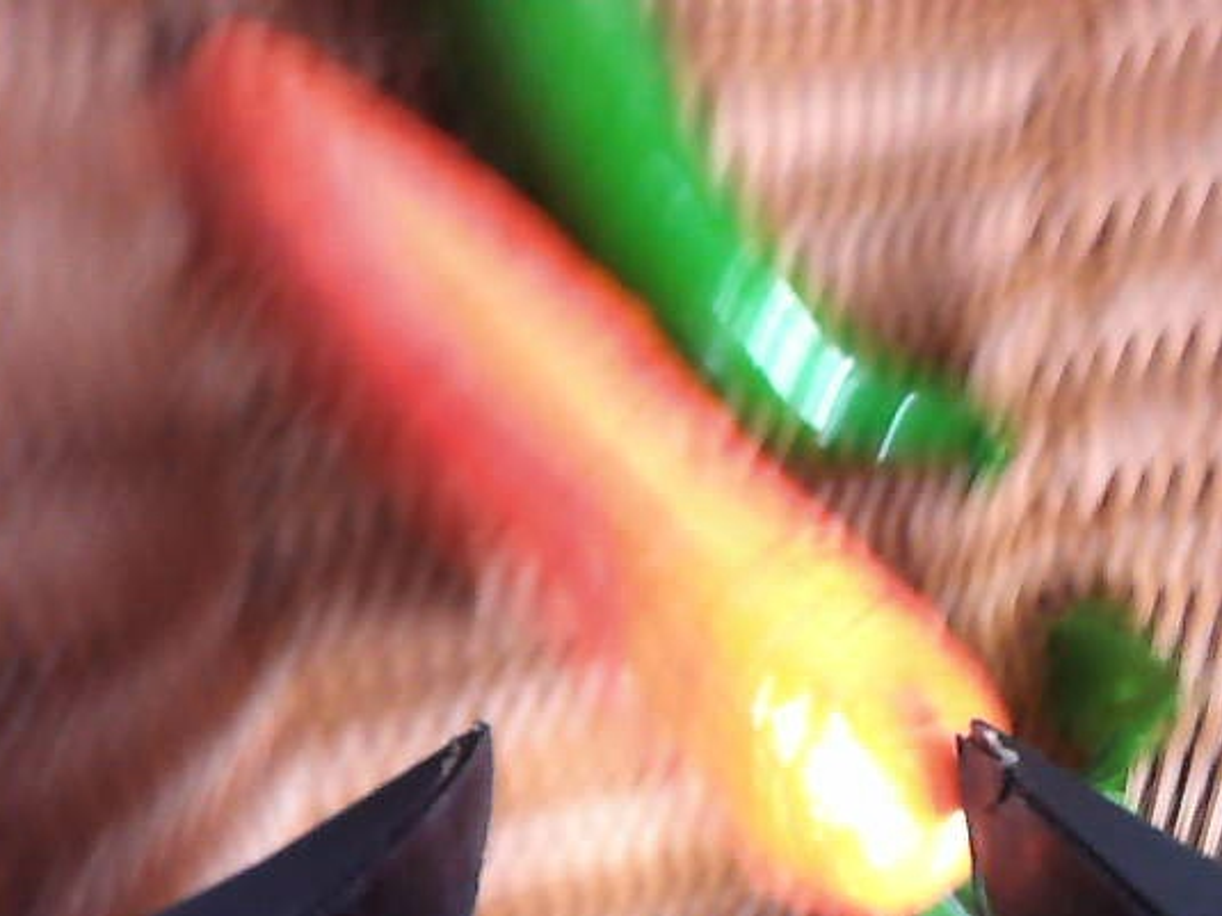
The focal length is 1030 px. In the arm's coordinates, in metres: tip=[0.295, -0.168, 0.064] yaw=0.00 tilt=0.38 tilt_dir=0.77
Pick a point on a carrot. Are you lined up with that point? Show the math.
Carrot: at (668, 551)
Where the gripper would land: (649, 698)
Gap right in the image ≈ -0.004 m
Gap up in the image ≈ 0.028 m
Image right, in the arm's axes = (cos(yaw), sin(yaw)) = (cos(0.00), sin(0.00)) = (1.000, 0.000)
Image up, in the arm's axes = (-sin(yaw), cos(yaw)) = (0.000, 1.000)
Move = gap right · image right + gap up · image up = -0.004 · (1.000, 0.000) + 0.028 · (0.000, 1.000) = (-0.004, 0.028) m
New position = tip + move = (0.295, -0.168) + (-0.004, 0.028) = (0.291, -0.140) m
Length of the move = √((-0.004)² + 0.028²) = 0.028 m
Lined up (within 0.02 m)? 0.028 ≥ 0.02, so no
